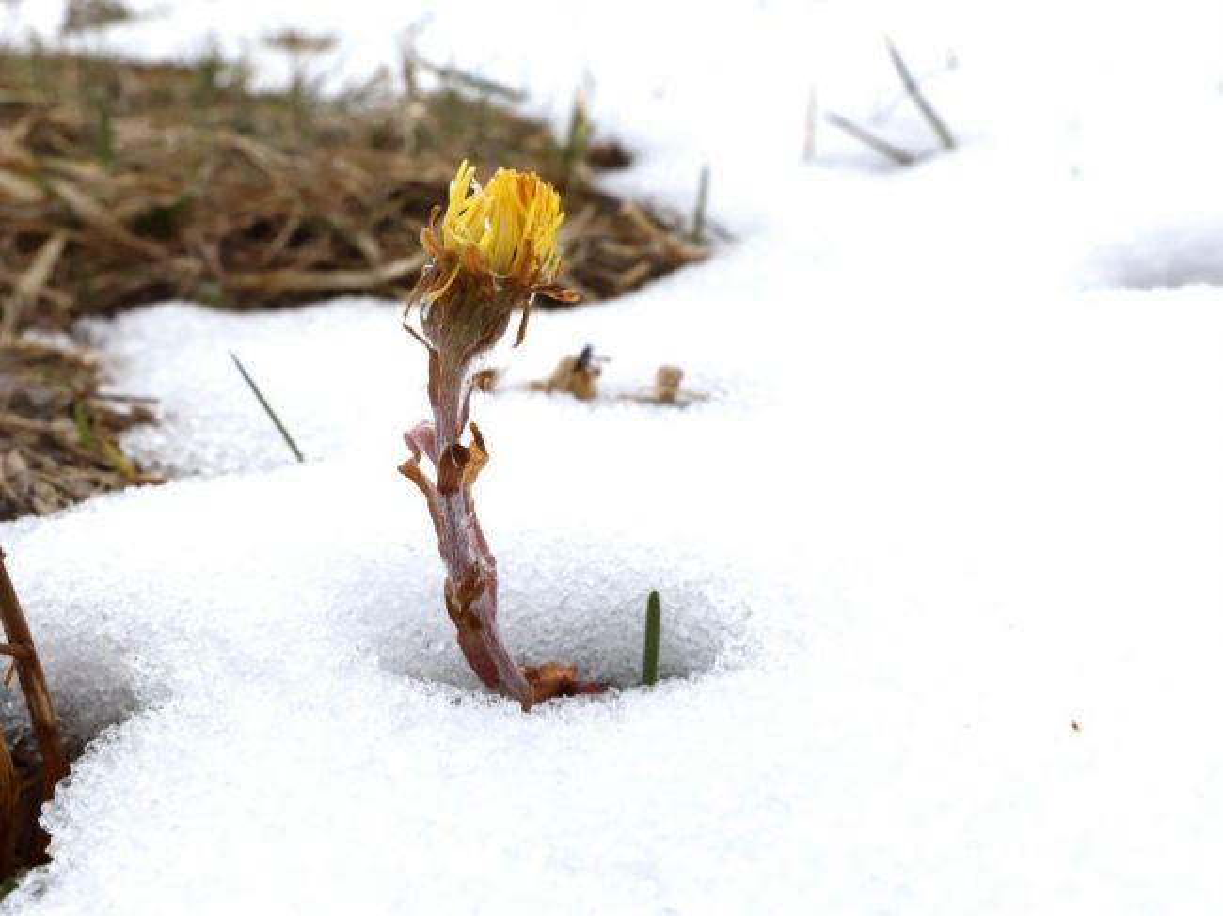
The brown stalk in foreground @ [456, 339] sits 0.269 m from the camera.
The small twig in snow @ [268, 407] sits 0.360 m from the camera.
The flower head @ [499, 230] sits 0.259 m from the camera.
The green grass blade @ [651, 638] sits 0.289 m from the camera.
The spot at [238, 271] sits 0.489 m from the camera.
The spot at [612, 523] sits 0.320 m from the camera.
